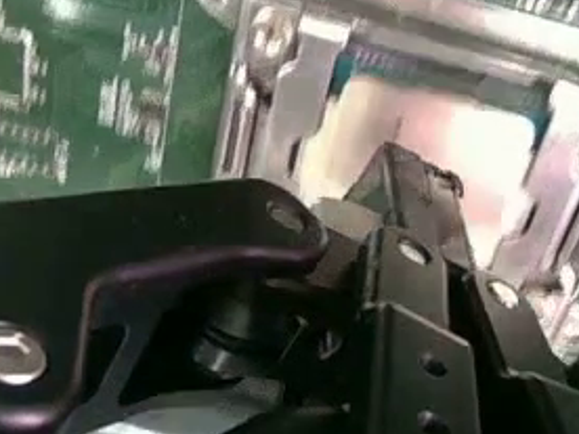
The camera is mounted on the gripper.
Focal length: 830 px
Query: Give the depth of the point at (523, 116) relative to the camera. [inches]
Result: around 6.3 inches
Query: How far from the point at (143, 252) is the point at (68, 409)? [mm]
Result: around 25 millimetres
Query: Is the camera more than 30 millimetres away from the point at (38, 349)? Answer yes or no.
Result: yes
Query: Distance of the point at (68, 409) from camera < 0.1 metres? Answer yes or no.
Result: yes
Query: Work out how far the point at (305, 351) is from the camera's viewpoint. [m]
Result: around 0.111 metres
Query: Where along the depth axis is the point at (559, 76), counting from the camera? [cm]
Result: around 15.7 centimetres
